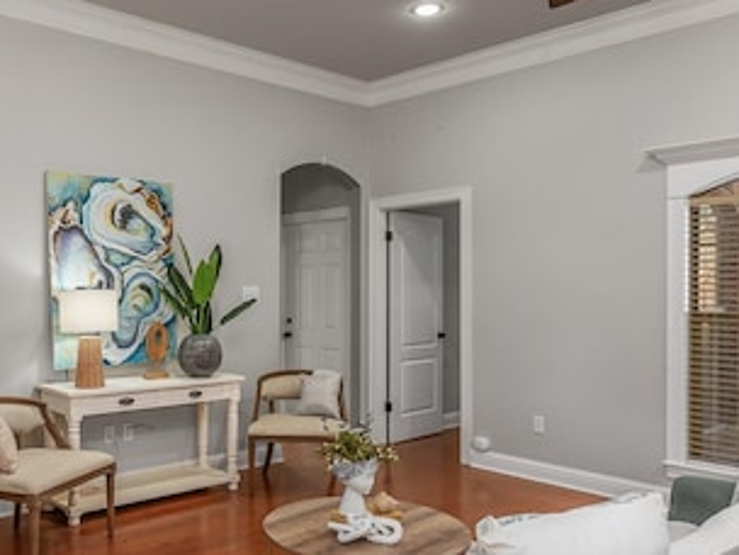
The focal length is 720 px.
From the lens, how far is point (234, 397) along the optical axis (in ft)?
15.2

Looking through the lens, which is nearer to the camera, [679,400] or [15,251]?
[15,251]

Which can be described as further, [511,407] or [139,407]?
[511,407]

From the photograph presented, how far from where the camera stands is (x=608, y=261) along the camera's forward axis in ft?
16.1

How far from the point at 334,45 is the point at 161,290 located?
2.08 meters

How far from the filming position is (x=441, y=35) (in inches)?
197

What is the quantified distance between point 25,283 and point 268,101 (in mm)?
2346

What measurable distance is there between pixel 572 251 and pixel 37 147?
345cm

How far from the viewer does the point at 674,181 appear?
15.2 ft

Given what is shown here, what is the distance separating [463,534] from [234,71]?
364 cm

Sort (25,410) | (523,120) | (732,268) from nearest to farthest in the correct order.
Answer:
(25,410), (732,268), (523,120)

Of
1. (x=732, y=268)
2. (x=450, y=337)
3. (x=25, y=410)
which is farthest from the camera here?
(x=450, y=337)

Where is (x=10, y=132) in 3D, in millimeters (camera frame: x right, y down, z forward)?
(-2050, -831, 3861)

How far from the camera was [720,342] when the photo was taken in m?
4.48

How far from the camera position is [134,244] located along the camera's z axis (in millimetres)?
4407

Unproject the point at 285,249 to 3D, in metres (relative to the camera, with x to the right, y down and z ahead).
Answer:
(-0.84, -0.26, 6.92)

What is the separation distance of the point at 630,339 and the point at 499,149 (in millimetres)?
1579

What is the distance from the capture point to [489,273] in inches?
213

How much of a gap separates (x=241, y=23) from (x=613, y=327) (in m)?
3.03

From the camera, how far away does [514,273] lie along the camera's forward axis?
209 inches

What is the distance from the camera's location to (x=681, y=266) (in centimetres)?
460

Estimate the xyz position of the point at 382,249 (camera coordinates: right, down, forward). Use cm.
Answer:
(7, -22, 611)

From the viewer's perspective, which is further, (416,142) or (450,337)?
(450,337)
